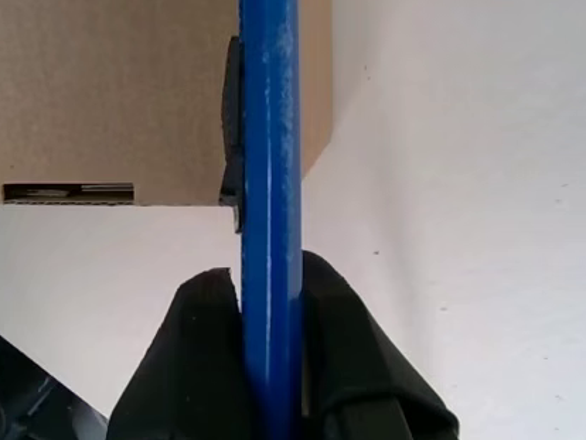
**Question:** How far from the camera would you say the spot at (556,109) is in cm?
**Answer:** around 14.1 cm

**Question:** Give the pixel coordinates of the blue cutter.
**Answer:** (266,106)

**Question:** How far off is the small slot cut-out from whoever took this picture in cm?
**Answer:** around 11.7 cm

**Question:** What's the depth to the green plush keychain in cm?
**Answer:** green plush keychain not visible

